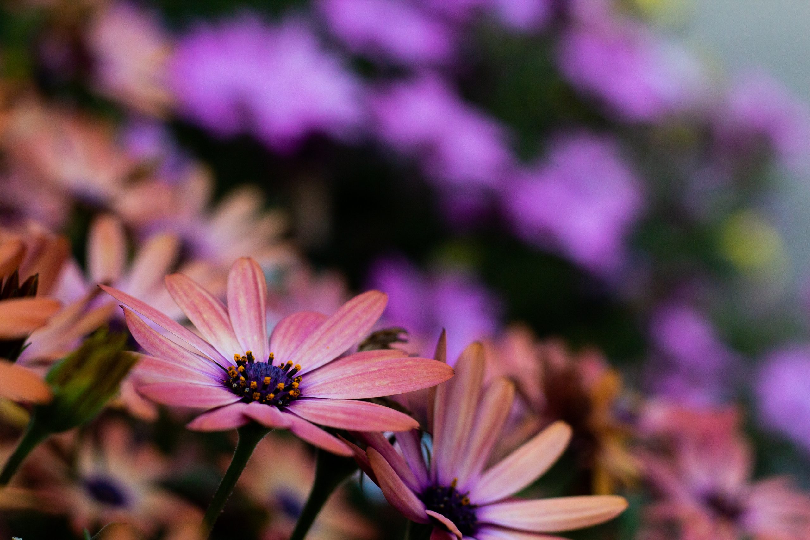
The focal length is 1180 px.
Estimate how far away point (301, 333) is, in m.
0.219
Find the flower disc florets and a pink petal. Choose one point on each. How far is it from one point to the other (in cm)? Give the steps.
Flower disc florets: pixel (263, 381), depth: about 20.6 cm
Pink petal: pixel (373, 375), depth: about 20.1 cm
Offset in the image plane: about 1.9 cm
Depth offset = 20.6 - 20.1 = 0.5 cm
Distance = sqrt(offset in the image plane^2 + depth offset^2) = sqrt(1.9^2 + 0.5^2) = 2.0 cm
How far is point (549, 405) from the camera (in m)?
0.258
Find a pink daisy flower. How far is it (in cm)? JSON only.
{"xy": [276, 364], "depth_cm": 21.7}
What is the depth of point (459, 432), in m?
0.219
